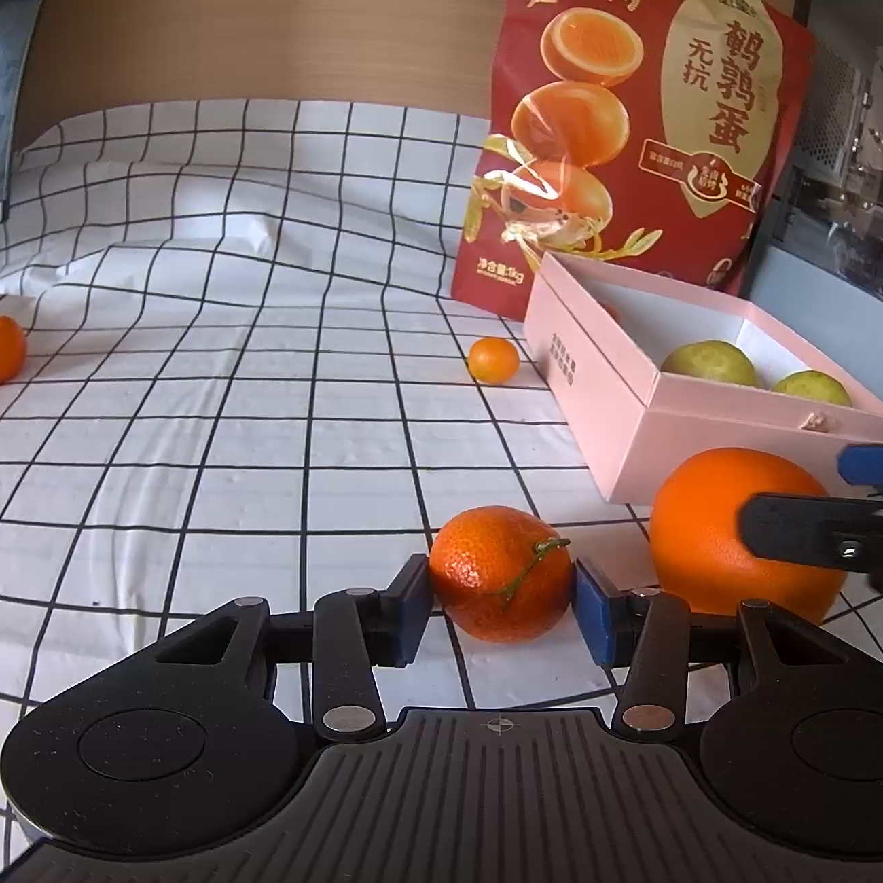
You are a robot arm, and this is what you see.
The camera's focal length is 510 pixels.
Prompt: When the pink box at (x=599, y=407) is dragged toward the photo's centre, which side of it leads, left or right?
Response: left

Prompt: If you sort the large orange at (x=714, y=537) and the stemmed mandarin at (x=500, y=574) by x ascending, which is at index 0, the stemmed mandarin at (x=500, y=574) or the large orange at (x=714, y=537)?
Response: the stemmed mandarin

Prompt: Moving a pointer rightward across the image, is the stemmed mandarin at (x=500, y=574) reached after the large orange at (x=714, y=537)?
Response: no

